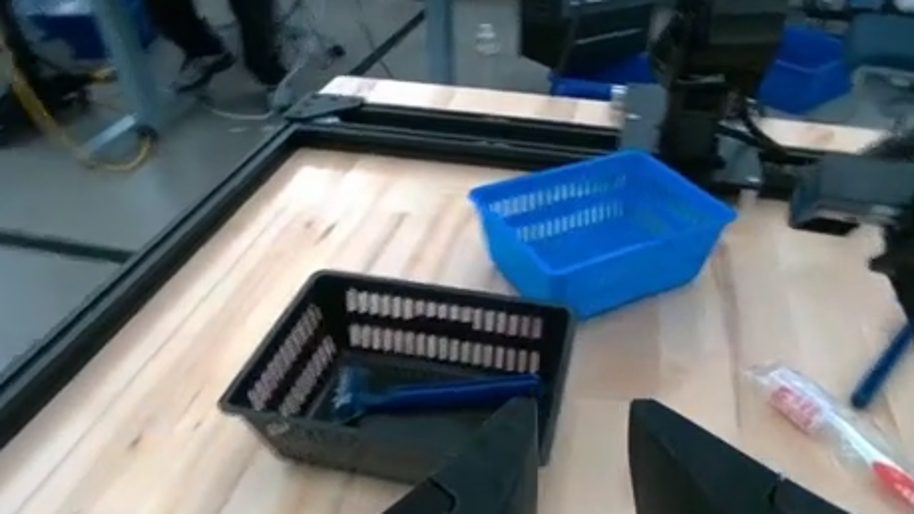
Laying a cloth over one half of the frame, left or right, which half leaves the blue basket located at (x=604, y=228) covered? right
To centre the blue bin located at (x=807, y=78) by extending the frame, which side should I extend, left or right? right
